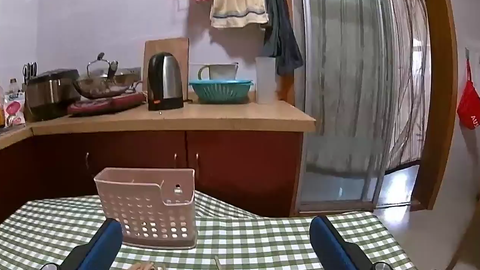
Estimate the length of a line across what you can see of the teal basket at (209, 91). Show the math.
Physical size ≈ 24.0 cm
Edges: (195, 92), (248, 91)
Size in the image = √((248 − 195)² + (92 − 91)²) = 53 px
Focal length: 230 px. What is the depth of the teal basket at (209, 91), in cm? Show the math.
Depth = focal length × physical size ÷ size in the image = 230 × 24.0 ÷ 53 = 104.2 cm
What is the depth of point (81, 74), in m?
1.268
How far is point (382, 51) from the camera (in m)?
1.146
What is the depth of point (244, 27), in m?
1.109
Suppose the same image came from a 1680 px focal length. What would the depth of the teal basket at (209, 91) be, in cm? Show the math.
Depth = focal length × physical size ÷ size in the image = 1680 × 24.0 ÷ 53 = 760.8 cm
